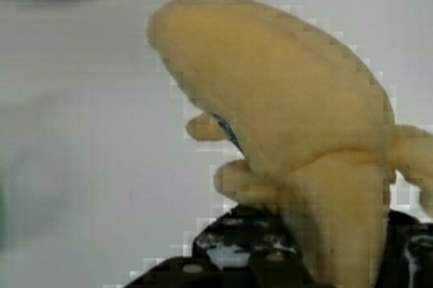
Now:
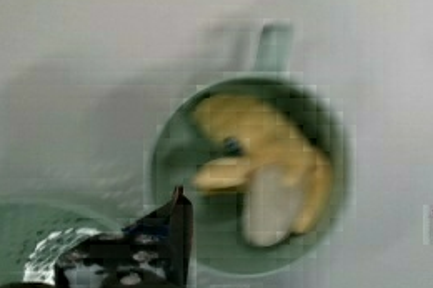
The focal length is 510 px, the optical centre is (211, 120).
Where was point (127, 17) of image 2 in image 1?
out of view
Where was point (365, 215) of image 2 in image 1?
out of view
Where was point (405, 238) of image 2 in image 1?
out of view
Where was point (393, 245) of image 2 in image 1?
out of view
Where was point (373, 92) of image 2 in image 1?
out of view
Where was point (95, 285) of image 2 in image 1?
on the gripper
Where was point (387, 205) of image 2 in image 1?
out of view
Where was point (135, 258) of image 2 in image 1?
on the gripper
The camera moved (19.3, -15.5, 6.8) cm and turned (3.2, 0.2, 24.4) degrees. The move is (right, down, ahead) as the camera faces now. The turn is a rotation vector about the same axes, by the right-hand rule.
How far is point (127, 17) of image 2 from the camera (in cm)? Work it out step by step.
In image 1: out of view, so can't triangulate
Estimated depth: about 38.3 cm
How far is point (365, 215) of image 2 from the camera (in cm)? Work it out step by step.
In image 1: out of view, so can't triangulate
Estimated depth: about 35.8 cm
